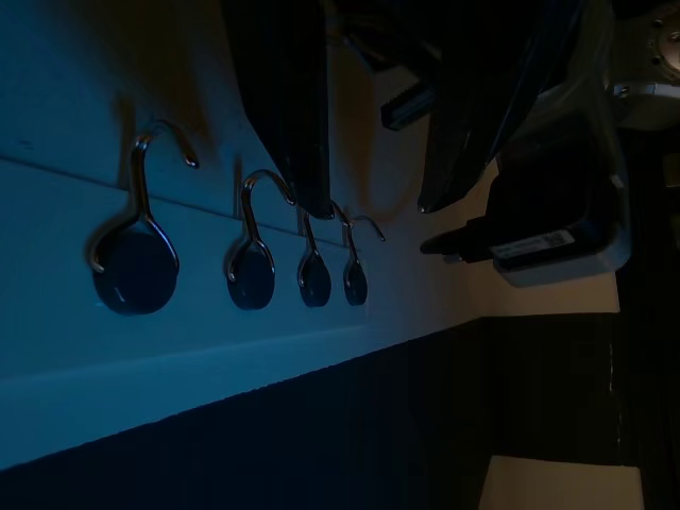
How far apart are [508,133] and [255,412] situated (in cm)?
11.1

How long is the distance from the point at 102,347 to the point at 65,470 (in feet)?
0.082

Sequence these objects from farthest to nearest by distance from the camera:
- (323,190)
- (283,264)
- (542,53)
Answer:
(283,264) → (323,190) → (542,53)

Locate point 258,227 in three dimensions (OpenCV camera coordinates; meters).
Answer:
(-0.028, -0.012, 0.140)

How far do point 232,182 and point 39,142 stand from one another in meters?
0.053

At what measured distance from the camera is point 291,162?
0.086 m

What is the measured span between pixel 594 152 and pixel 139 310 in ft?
0.540

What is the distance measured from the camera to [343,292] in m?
0.196

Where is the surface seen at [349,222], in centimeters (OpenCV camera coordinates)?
(0.3, -2.0, 20.2)

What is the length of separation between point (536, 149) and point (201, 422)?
160 millimetres

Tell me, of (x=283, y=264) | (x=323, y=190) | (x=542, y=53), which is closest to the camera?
(x=542, y=53)

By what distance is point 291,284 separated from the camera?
0.157m

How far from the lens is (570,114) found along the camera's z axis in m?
0.159

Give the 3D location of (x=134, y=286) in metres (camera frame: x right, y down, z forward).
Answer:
(-0.047, 0.005, 0.096)

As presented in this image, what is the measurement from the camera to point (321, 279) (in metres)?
0.176

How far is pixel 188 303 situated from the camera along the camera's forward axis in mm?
112

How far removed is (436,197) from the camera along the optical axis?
102mm

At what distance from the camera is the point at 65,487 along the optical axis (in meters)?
0.086

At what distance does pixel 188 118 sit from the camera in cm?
11.3

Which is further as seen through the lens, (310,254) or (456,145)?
(310,254)

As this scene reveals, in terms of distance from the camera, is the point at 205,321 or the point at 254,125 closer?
the point at 254,125

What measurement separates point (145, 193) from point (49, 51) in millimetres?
33

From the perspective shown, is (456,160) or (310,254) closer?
(456,160)
